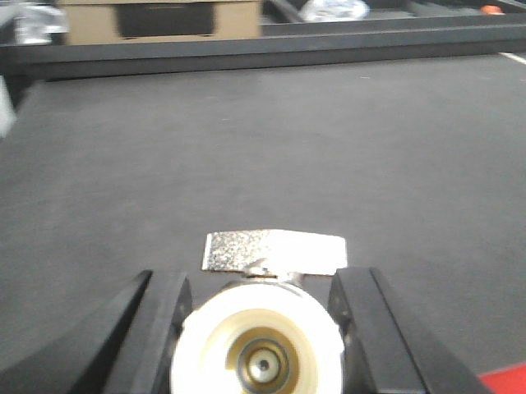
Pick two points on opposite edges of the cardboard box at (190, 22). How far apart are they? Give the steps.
True span ≈ 44.9 cm
Edge pixels: (69, 22), (258, 22)
Span in the image = 258 − 69 = 189 px
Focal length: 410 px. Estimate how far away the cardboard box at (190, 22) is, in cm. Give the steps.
Depth = focal length × true span ÷ span in the image = 410 × 44.9 ÷ 189 = 97.4 cm
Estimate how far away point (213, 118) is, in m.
0.846
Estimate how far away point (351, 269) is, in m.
0.106
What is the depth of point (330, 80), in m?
1.012
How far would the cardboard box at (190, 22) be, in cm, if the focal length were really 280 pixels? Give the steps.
Depth = focal length × true span ÷ span in the image = 280 × 44.9 ÷ 189 = 66.5 cm
